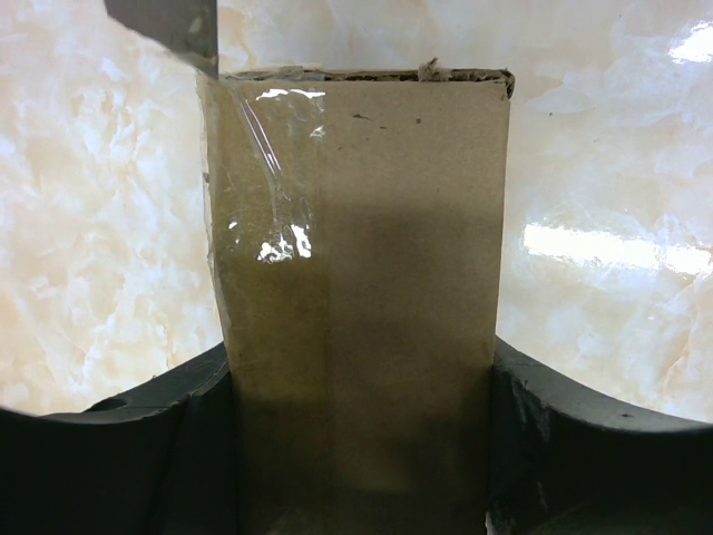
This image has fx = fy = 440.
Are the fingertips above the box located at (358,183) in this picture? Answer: No.
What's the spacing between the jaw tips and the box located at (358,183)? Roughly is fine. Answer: About 7 cm.
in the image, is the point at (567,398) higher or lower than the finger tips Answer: Lower.
